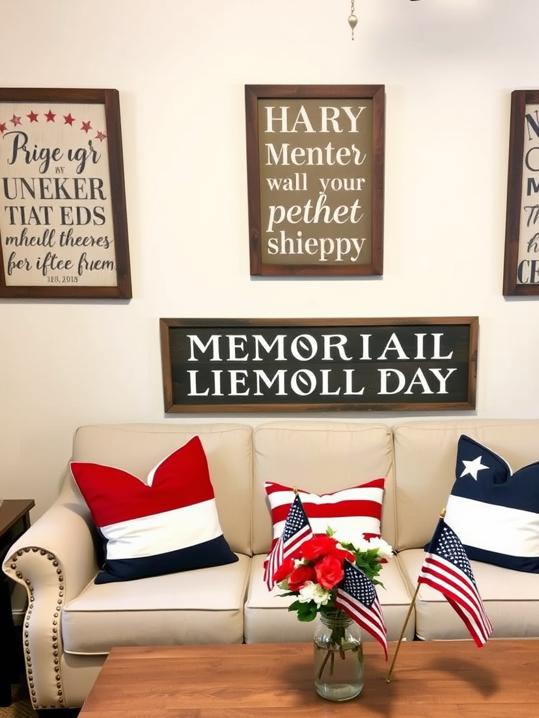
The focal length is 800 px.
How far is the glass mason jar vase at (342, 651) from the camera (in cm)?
194.5
